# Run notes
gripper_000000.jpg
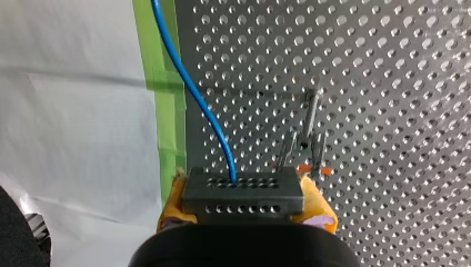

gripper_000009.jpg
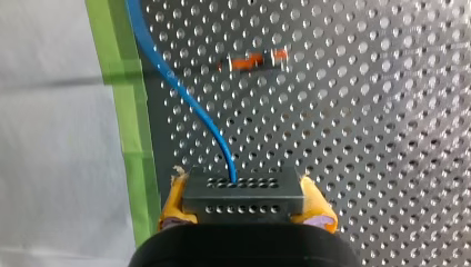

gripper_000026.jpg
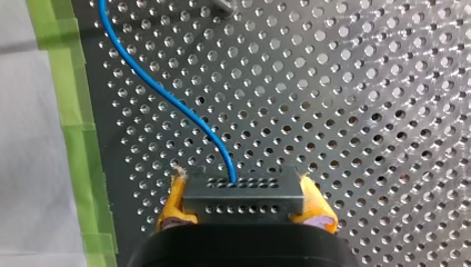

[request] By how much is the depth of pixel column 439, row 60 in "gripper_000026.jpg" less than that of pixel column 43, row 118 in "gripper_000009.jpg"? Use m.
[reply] 0.142 meters
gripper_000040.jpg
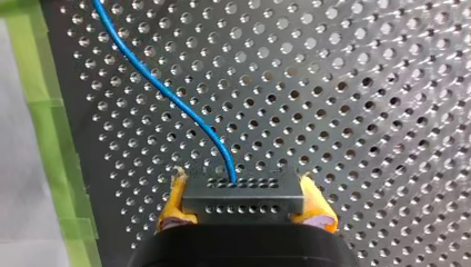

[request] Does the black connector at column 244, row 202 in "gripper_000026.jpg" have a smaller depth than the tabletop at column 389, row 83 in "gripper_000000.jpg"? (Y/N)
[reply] Y
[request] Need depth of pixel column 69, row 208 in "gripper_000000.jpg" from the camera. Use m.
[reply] 0.587 meters
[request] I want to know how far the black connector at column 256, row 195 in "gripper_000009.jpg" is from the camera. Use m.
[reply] 0.112 meters
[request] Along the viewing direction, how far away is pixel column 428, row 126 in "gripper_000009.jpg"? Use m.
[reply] 0.323 meters
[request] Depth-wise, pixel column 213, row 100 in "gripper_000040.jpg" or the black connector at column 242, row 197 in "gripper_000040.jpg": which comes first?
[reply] the black connector at column 242, row 197 in "gripper_000040.jpg"
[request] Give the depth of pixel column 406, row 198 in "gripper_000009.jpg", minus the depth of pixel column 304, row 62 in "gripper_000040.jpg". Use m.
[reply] 0.060 meters
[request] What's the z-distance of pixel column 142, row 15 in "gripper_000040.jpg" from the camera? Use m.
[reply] 0.295 meters
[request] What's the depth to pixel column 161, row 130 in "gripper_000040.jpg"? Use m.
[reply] 0.322 meters
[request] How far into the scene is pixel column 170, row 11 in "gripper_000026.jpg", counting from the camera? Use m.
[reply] 0.318 meters
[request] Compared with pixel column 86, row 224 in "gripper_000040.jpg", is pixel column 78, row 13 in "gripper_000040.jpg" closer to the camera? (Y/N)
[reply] Y
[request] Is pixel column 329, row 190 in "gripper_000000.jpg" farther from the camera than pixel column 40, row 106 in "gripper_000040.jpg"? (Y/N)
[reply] Y
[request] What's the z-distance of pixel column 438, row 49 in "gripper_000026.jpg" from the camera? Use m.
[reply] 0.283 meters
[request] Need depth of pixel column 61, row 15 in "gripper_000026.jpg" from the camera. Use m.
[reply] 0.339 meters
